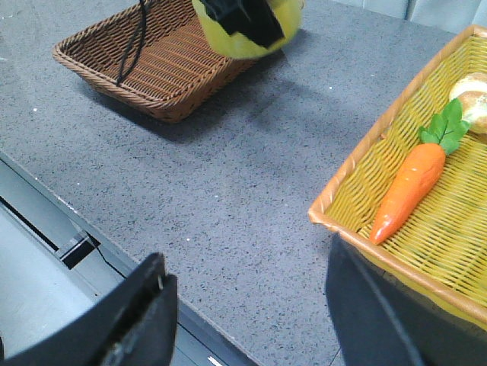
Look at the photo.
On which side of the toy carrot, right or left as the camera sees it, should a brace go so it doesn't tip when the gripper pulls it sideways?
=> left
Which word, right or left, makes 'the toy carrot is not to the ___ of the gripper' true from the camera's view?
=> left
